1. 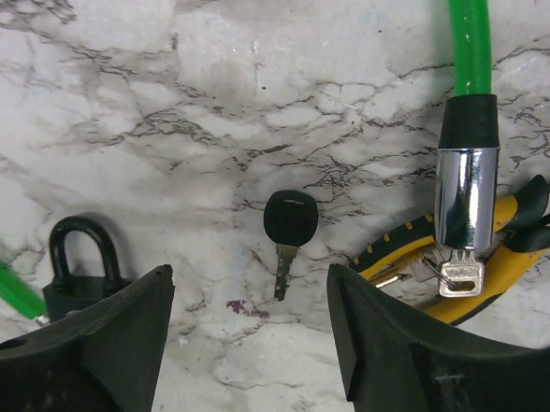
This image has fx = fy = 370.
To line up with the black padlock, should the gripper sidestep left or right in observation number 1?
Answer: Left.
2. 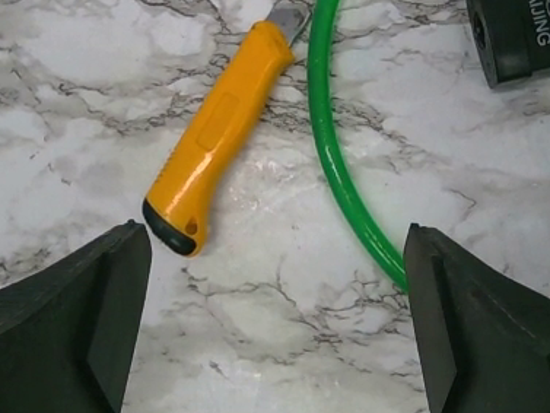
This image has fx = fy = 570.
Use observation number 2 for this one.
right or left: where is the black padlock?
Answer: Right.
